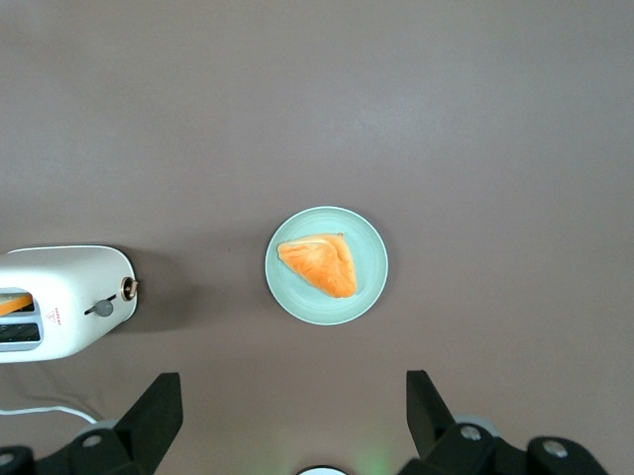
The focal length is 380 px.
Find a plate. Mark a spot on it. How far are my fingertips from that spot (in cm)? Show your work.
Where the fingertips would meet: pixel (297, 369), depth: about 15.5 cm
Plate: pixel (298, 297), depth: about 64.8 cm
Ahead = object depth - fingertip depth = 64.8 - 15.5 = 49.3 cm
Right of the fingertips: about -2.9 cm
Down from the fingertips: about 4.7 cm
Total distance = sqrt(ahead^2 + right^2 + down^2) = sqrt(49.3^2 + (-2.9)^2 + 4.7^2) = 49.6 cm
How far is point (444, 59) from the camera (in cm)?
59.0
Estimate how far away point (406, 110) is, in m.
0.604
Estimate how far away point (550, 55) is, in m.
0.588
